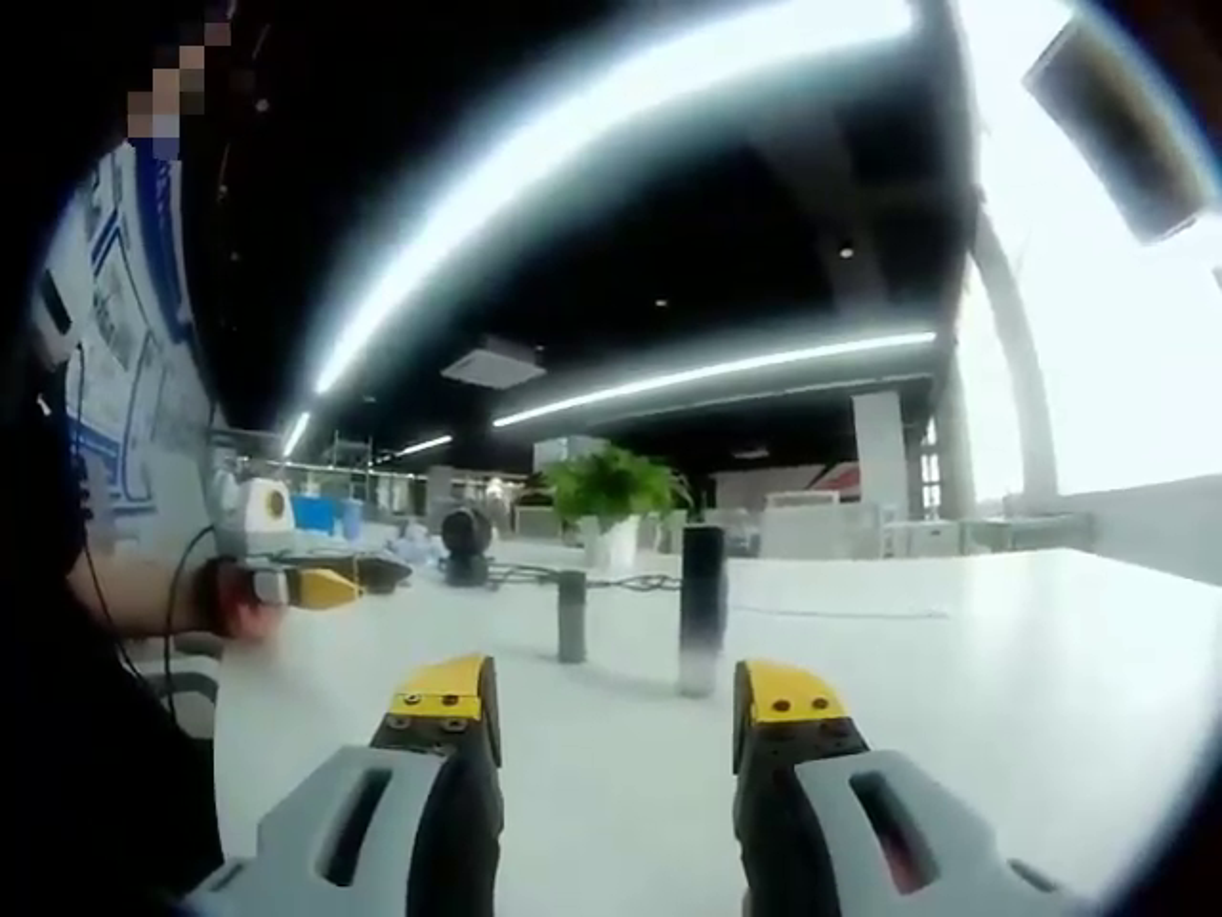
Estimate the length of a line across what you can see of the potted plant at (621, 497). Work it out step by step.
Real size ≈ 27.4 cm
Opposite edges: (577, 524), (669, 469)
Size in the image = √((669 − 577)² + (524 − 469)²) = 107 px
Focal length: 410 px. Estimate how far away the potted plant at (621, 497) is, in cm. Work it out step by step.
Distance from the camera = focal length × real size ÷ size in the image = 410 × 27.4 ÷ 107 = 105.0 cm
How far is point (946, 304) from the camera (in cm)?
253.2
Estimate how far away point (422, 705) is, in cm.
7.6
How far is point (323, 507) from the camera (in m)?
1.19
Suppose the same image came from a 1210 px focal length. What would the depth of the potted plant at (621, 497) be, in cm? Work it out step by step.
Distance from the camera = focal length × real size ÷ size in the image = 1210 × 27.4 ÷ 107 = 309.9 cm
